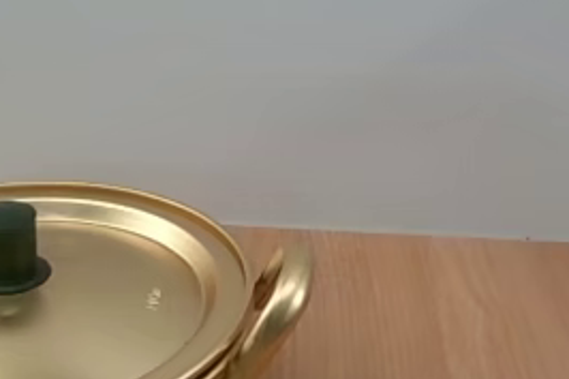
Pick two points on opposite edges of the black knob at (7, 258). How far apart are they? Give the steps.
True span ≈ 3.1 cm
Edge pixels: (5, 201), (9, 293)
Apparent span = √((9 − 5)² + (293 − 201)²) = 92 px
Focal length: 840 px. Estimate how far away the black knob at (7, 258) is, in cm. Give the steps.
Distance from the camera = focal length × true span / apparent span = 840 × 3.1 / 92 = 28.3 cm
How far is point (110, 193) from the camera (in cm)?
35.4
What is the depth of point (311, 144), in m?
0.481
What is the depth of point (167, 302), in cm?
28.9
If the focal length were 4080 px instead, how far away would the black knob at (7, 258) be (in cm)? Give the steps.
Distance from the camera = focal length × true span / apparent span = 4080 × 3.1 / 92 = 137.5 cm
